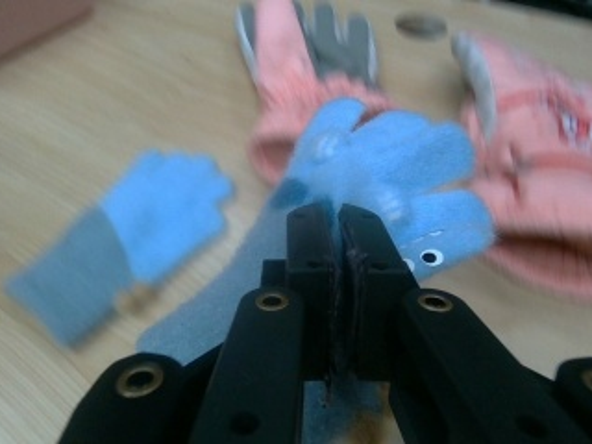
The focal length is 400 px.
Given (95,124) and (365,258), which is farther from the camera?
(95,124)

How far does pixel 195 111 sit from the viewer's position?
308mm

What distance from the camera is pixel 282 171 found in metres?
0.241

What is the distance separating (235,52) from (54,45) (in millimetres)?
175

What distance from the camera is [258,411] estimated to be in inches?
1.86

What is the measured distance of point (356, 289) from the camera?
0.076 meters

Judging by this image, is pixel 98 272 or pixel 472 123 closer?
pixel 98 272

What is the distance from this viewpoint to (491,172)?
0.220m

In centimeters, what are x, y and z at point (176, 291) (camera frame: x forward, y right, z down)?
(21.3, -6.3, 3.7)

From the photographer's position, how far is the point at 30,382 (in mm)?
183

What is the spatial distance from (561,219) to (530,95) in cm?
9.6

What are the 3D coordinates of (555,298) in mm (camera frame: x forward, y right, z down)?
(209, 134, 40)

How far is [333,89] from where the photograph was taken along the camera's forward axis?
257 millimetres

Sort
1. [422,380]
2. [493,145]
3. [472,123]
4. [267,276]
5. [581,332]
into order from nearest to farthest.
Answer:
[422,380]
[267,276]
[581,332]
[493,145]
[472,123]

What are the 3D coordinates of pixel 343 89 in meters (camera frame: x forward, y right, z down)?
(0.258, 0.030, -0.085)

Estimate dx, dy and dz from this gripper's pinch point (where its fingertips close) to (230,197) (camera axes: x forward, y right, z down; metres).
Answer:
(0.138, -0.048, -0.022)

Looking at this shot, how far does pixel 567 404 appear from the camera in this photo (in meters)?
0.054

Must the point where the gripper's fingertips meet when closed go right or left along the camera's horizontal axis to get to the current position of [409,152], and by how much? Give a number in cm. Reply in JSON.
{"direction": "right", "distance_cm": 2.4}

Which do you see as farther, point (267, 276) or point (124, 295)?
point (124, 295)

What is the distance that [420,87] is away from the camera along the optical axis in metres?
0.326

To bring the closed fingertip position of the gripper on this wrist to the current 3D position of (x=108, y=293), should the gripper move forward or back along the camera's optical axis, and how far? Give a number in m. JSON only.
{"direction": "forward", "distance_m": 0.085}

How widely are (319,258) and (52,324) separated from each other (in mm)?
163

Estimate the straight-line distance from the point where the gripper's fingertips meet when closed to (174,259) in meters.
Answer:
0.128

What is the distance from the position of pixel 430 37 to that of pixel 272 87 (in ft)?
0.651

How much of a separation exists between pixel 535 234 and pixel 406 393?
175 millimetres

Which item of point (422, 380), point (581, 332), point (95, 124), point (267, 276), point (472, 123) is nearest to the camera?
point (422, 380)

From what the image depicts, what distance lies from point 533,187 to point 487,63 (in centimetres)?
10.4
